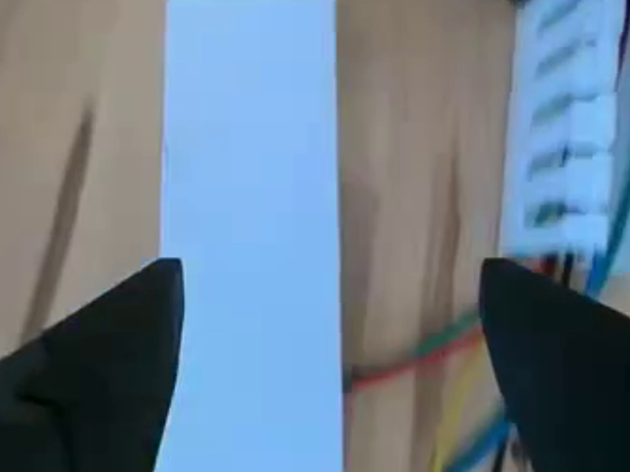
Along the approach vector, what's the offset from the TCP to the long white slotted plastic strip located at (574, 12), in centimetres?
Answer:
7 centimetres.
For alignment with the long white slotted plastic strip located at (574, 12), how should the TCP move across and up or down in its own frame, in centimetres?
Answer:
Right: 7 centimetres, up: 4 centimetres.
